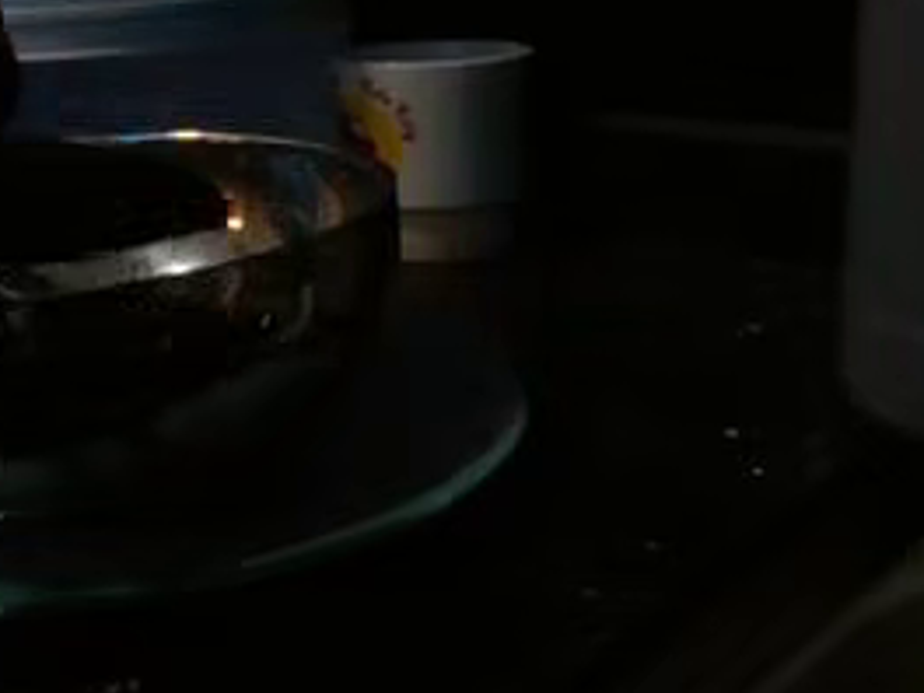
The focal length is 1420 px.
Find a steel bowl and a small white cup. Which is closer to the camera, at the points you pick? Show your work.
Steel bowl: pixel (138, 316), depth ≈ 31.0 cm
Small white cup: pixel (432, 106), depth ≈ 56.4 cm
Comparison: 31.0 < 56.4
Answer: steel bowl
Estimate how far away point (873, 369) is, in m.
0.409
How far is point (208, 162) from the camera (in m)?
0.404
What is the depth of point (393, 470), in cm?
35.5
